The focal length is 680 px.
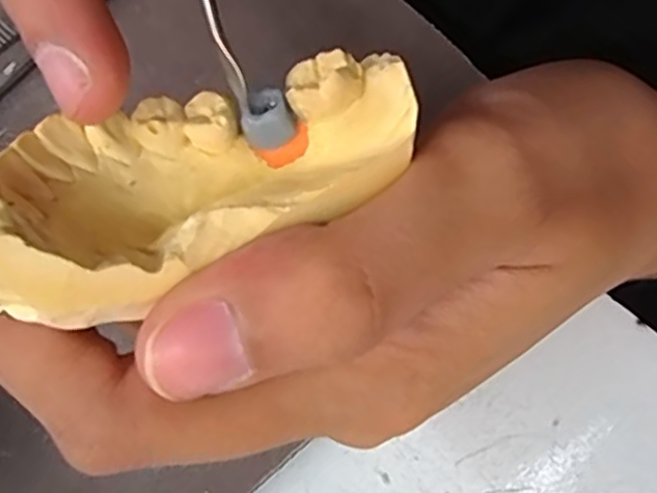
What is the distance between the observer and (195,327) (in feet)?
0.28

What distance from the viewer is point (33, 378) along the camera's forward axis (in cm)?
8.8

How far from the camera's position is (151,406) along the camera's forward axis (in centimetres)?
8.8

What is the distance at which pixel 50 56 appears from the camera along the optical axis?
0.09m

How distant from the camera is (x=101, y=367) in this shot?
0.292ft

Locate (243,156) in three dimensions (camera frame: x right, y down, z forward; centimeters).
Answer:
(-1.3, -1.4, 10.1)

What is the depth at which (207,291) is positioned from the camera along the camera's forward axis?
3.44 inches

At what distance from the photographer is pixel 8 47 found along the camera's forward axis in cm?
19.7

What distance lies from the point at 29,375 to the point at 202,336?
0.078ft

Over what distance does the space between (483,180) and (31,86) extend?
15.0 centimetres

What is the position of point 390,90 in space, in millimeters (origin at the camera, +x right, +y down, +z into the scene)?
(9, -22, 97)

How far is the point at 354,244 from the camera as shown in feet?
0.29

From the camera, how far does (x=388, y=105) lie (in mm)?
97

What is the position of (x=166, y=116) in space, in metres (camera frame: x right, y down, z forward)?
(-0.024, -0.019, 0.097)
